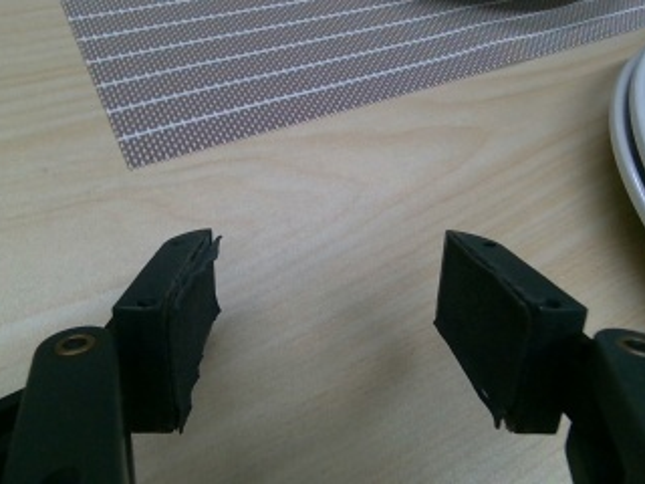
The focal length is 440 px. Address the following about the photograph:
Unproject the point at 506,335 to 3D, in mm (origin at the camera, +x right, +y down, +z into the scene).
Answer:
(31, 16, 76)

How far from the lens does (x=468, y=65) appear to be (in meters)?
0.18

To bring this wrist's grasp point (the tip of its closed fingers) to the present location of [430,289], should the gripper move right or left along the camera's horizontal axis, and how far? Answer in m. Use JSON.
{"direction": "right", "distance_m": 0.029}

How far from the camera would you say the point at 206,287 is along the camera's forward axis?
85 mm

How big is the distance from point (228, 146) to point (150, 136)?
0.03 meters

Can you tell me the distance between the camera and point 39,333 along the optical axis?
10.2 cm

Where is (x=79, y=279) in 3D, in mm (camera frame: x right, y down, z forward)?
(-64, 10, 110)

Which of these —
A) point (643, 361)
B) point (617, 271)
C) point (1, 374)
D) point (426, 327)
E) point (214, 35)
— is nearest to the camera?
point (643, 361)

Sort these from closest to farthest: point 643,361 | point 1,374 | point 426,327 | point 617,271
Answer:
point 643,361
point 1,374
point 426,327
point 617,271

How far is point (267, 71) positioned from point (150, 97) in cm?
4.4

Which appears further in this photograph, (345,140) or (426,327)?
(345,140)

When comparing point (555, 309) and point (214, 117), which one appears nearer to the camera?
point (555, 309)

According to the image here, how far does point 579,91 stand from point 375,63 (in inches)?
3.45

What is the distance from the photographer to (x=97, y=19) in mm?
160

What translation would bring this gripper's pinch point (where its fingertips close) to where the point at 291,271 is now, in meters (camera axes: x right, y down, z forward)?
(-0.011, 0.001, 0.009)

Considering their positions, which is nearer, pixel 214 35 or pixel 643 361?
pixel 643 361

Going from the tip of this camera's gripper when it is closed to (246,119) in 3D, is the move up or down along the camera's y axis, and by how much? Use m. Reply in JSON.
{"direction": "up", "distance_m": 0.049}

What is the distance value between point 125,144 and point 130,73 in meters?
0.03

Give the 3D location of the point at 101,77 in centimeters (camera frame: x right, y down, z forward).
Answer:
(-7.7, -5.7, 14.6)

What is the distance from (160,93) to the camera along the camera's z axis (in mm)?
147

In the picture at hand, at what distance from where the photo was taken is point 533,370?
72mm

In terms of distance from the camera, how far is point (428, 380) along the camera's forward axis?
11.5 cm

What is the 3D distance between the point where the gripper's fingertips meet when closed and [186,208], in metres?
0.05

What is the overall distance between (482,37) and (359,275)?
0.14 m

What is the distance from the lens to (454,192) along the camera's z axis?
0.15m

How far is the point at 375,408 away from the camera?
0.358ft

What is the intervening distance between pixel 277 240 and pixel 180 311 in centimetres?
5.8
